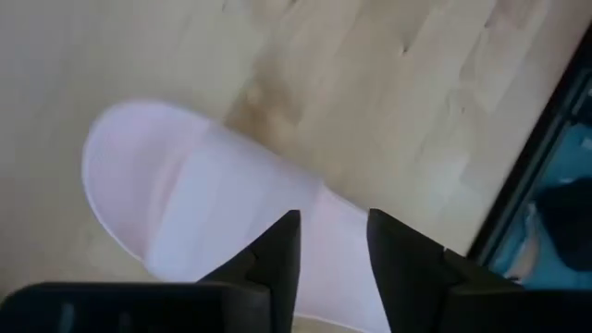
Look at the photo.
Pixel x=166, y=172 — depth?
roughly 204 mm
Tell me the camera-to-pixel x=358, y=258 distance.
roughly 245 mm
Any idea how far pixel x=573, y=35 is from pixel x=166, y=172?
roughly 362 mm
